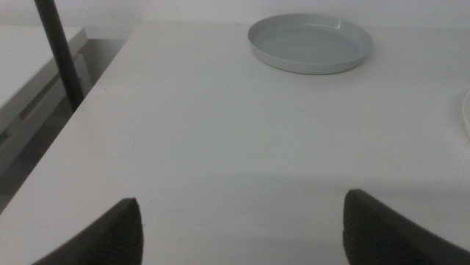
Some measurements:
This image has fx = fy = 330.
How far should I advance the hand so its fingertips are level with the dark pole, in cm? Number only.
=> 29.2
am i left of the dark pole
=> No
